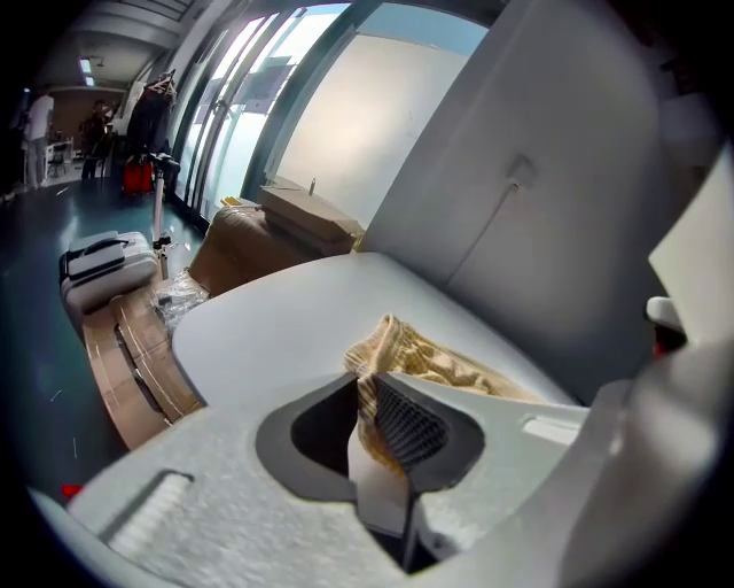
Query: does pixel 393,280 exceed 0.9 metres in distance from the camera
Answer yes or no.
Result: no
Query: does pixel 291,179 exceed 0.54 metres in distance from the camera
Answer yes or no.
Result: yes
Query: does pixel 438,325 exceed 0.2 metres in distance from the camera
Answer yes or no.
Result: yes
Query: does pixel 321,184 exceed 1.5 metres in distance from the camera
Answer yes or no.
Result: no
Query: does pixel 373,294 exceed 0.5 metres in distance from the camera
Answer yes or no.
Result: no
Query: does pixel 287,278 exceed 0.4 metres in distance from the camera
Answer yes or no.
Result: no
